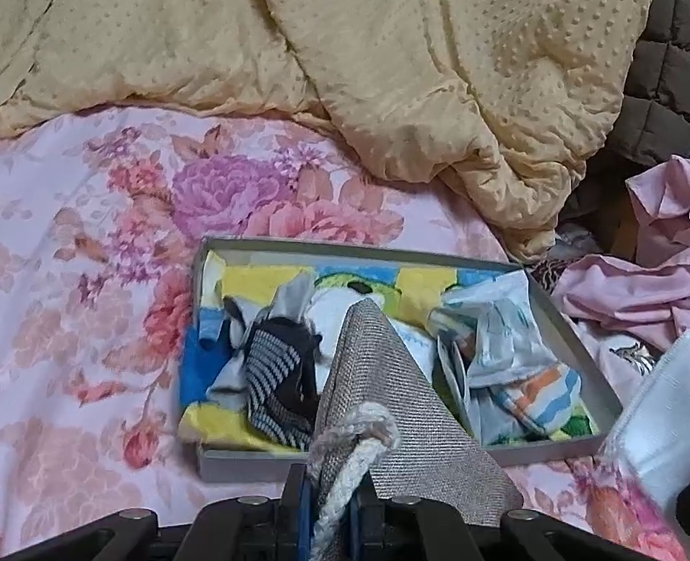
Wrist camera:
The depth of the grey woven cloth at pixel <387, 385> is 0.166 m.
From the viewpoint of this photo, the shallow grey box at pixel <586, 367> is 0.481 m away.
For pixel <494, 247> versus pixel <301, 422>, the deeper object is pixel <494, 247>.
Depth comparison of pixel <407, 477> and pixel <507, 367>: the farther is pixel <507, 367>.
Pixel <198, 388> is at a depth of 0.360 m.
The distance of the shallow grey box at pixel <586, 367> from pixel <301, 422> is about 0.290 m.
